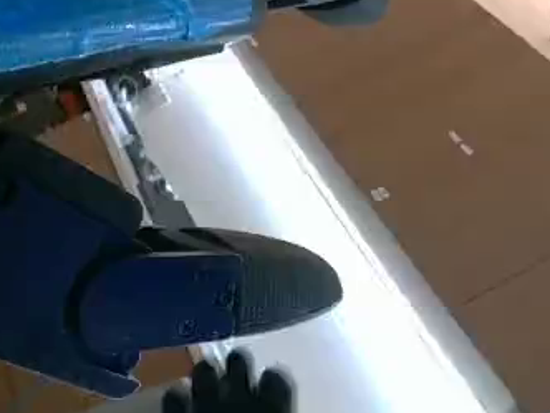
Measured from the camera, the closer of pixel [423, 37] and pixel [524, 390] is pixel [524, 390].
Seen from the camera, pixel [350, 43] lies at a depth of 2.84 m.
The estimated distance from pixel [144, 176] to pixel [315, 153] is 0.67 m.
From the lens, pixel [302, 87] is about 2.74 m away.
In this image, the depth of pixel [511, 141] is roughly 2.40 m.
